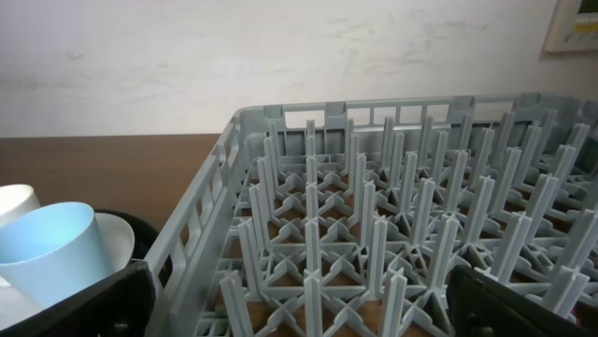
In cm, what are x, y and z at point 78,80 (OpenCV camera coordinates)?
(-45.9, -18.5, 63.2)

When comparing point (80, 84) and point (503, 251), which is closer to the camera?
point (503, 251)

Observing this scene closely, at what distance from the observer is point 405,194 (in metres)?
0.350

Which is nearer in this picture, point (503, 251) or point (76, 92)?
point (503, 251)

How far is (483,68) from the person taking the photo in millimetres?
539

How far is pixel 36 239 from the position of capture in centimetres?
27.9

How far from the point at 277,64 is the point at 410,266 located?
43.2 centimetres

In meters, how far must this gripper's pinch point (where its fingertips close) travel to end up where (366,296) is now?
0.195

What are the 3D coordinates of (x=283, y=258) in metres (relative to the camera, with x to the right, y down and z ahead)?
(-0.013, 0.090, 0.301)

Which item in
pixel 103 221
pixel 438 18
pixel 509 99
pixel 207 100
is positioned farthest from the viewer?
pixel 207 100

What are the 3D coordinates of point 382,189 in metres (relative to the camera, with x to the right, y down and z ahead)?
(0.117, 0.029, 0.413)

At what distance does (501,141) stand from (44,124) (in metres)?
0.911

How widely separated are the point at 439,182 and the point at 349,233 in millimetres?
155

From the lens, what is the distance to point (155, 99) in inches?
24.97

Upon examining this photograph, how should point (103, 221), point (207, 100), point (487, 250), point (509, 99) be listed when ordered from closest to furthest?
point (487, 250) < point (103, 221) < point (509, 99) < point (207, 100)

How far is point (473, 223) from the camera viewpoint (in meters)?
0.297

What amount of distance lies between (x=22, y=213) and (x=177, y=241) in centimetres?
18.4

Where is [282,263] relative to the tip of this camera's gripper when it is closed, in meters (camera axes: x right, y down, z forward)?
(-0.013, 0.058, 0.200)

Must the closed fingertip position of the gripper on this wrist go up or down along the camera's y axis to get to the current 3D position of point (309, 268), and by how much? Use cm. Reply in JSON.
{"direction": "down", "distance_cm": 5.8}

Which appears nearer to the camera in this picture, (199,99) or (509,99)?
(509,99)

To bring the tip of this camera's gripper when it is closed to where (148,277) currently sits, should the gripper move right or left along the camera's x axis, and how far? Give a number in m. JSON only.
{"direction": "left", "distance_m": 0.045}

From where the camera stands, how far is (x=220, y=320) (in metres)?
0.250

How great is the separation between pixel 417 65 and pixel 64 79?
0.713m

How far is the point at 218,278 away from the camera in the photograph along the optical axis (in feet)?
0.949

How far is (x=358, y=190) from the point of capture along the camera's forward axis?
0.347m

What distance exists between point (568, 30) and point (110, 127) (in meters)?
0.894

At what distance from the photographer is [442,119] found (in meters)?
0.478
